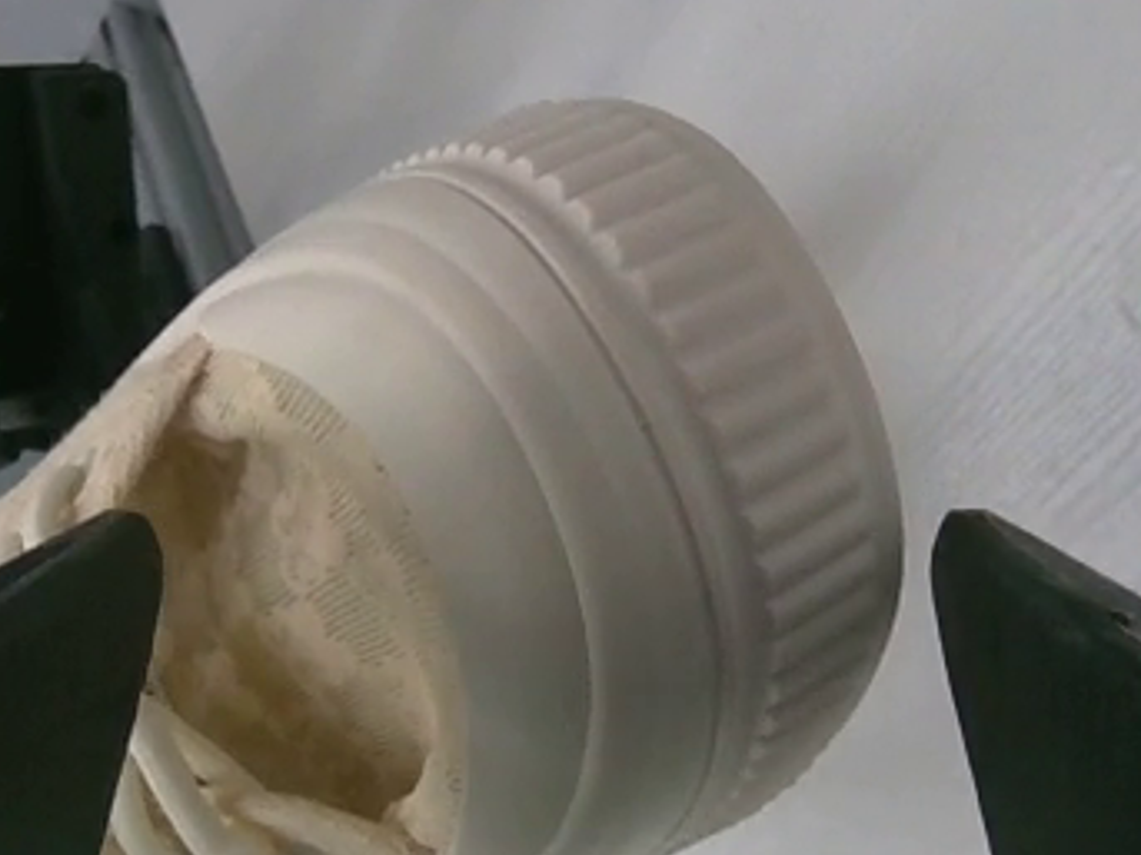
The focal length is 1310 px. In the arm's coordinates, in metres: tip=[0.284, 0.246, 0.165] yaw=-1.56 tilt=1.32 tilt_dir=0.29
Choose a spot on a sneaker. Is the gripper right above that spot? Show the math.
Sneaker: pixel (507, 467)
Spot straight below the gripper: (545, 537)
Gap right in the image ≈ 0.012 m, ignoring height (the point only appears left of the landing spot because of the viewpoint)
Gap up in the image ≈ 0.003 m
Image right, in the arm's axes = (cos(yaw), sin(yaw)) = (cos(-1.56), sin(-1.56)) = (0.011, -1.000)
Image up, in the arm's axes = (-sin(yaw), cos(yaw)) = (1.000, 0.011)
Move = gap right × image right + gap up × image up = 0.012 × (0.011, -1.000) + 0.003 × (1.000, 0.011) = (0.003, -0.012) m
Goal = tip + move = (0.284, 0.246) + (0.003, -0.012) = (0.287, 0.234) m
Distance to move = √(0.003² + (-0.012)²) = 0.012 m
Lined up (within 0.02 m)? 0.012 < 0.02, so yes
